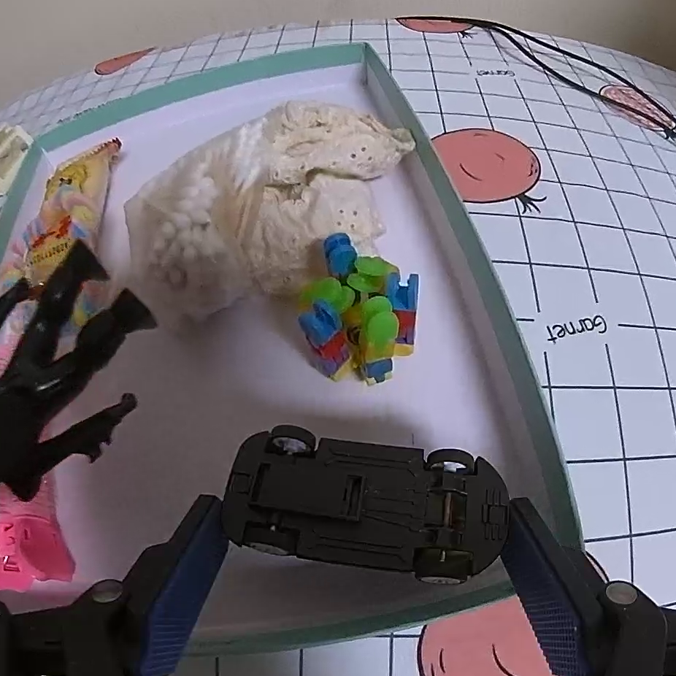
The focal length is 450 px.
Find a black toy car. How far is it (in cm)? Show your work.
Position in the image: (366, 502)
Endpoints: (358, 567), (376, 444)
Size in the image = √((376 − 358)² + (567 − 444)²) = 124 px
Actual size ≈ 3.2 cm
Depth = focal length × actual size / size in the image = 450 × 3.2 / 124 = 11.6 cm
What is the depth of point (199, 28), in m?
0.324
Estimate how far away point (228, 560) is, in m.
0.137
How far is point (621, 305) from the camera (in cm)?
17.1
